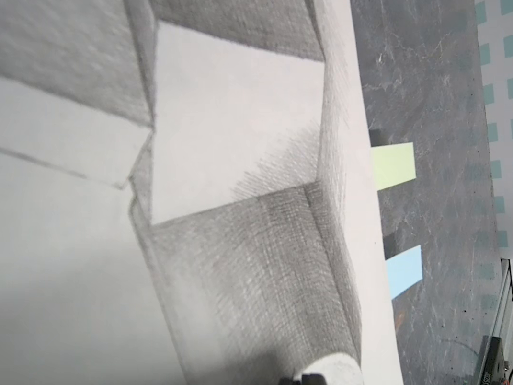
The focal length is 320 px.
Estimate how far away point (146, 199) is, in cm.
6.4
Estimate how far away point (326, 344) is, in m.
0.112
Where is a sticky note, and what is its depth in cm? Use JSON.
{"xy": [393, 157], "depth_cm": 19.6}
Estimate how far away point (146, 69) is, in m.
0.064
